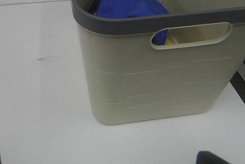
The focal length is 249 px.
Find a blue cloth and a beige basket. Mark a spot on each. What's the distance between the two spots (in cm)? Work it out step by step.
Blue cloth: pixel (131, 5), depth ≈ 49.5 cm
Beige basket: pixel (158, 78), depth ≈ 34.8 cm
Gap in the image plane ≈ 16.0 cm
Depth gap = 49.5 - 34.8 = 14.7 cm
Total distance = sqrt(gap in the image plane^2 + depth gap^2) = sqrt(16.0^2 + 14.7^2) = 21.7 cm
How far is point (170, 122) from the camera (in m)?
0.443
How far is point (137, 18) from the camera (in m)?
0.267
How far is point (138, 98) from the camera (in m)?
0.382
